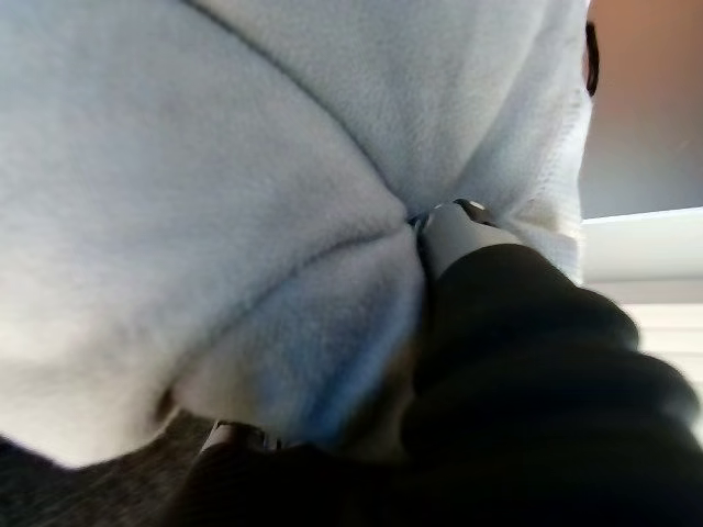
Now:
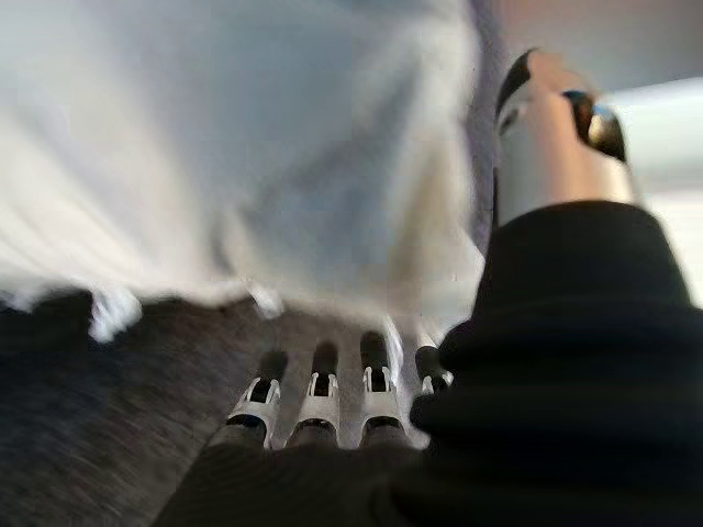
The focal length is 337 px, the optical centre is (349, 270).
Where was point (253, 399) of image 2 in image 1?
on the gripper
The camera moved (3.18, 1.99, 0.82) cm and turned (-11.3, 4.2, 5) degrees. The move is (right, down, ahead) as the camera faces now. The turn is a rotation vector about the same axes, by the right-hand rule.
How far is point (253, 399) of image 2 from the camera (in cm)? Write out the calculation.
Match in image 1: it moves with the camera, so can't triangulate
Depth ≈ 11.2 cm
